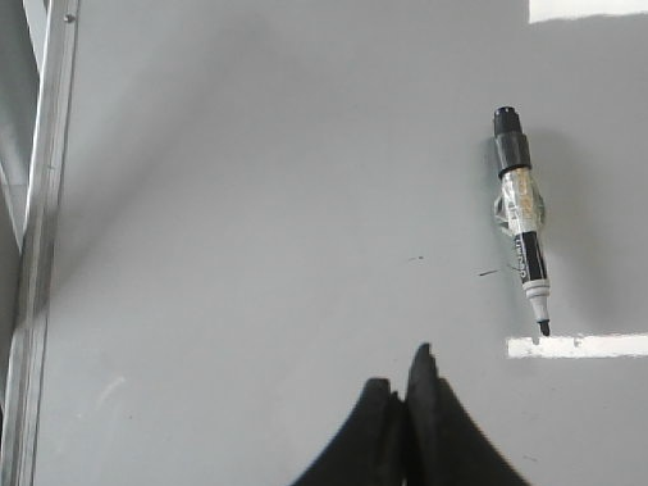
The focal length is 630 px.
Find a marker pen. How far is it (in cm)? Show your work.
Location: (523, 219)
Edges: (497, 223), (543, 220)
Span in pixels = sqrt((543 - 497)**2 + (223 - 220)**2) = 46 px
Physical span ~ 2.8 cm
Depth = focal length * physical span / span in pixels = 630 * 2.8 / 46 = 38.3 cm
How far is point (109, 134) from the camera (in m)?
0.41
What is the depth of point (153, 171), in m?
0.41
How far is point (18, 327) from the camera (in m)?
0.39
